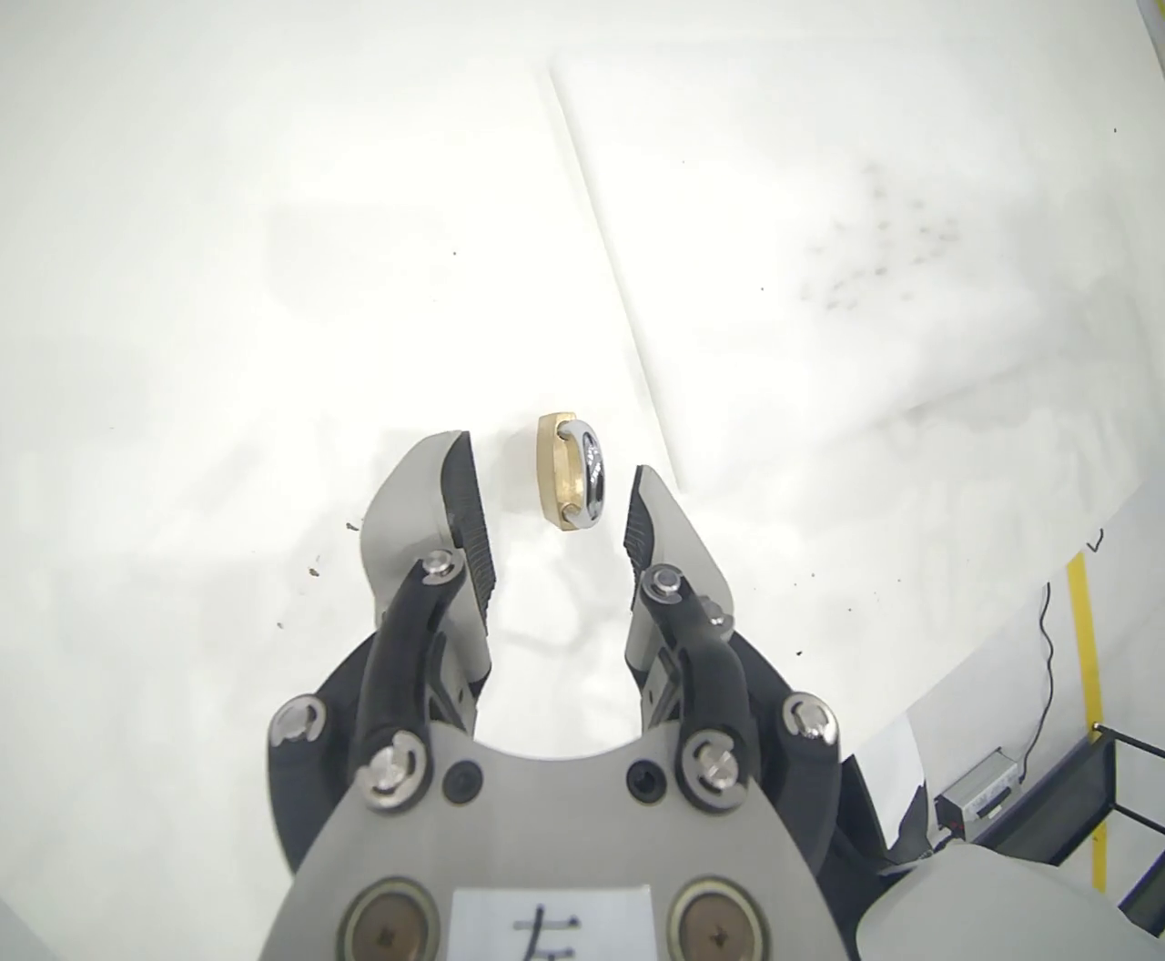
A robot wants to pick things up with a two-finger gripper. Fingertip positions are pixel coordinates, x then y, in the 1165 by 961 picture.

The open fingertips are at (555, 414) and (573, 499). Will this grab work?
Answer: No

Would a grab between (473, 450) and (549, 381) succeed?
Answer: No

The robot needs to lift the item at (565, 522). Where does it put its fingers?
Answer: [[519, 472], [608, 470]]

